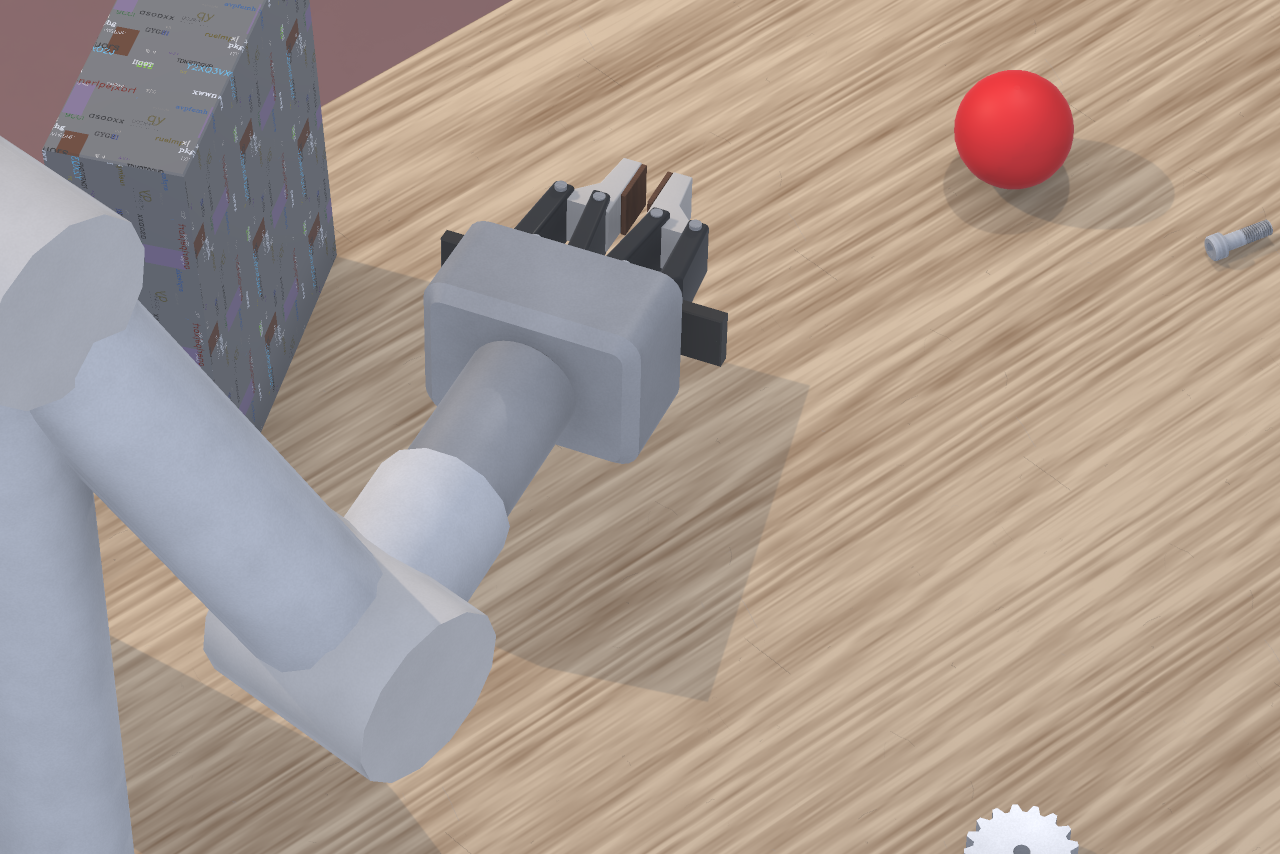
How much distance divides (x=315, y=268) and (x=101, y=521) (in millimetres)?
162

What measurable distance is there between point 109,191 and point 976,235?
1.477ft

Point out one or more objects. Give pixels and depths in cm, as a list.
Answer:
- ball (1014, 129): 196.4 cm

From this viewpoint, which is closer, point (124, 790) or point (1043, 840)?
point (124, 790)

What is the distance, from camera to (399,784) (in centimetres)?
179.1

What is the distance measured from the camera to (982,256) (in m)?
1.979

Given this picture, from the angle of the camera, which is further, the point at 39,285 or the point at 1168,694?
the point at 1168,694

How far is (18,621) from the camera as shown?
130.0cm

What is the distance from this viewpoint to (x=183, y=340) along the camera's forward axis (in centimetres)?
181.0

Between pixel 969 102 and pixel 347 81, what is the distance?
4.207 feet

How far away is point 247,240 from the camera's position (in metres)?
1.835

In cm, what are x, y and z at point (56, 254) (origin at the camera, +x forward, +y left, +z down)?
(118.2, 16.4, -4.9)

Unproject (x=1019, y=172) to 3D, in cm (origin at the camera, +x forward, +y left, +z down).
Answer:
(197.4, -17.9, -12.0)

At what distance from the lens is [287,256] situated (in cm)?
190.3

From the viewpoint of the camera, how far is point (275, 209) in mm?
1869

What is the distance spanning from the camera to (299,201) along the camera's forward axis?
6.247ft

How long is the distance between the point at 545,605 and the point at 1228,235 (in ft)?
1.246

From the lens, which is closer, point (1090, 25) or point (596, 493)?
point (596, 493)
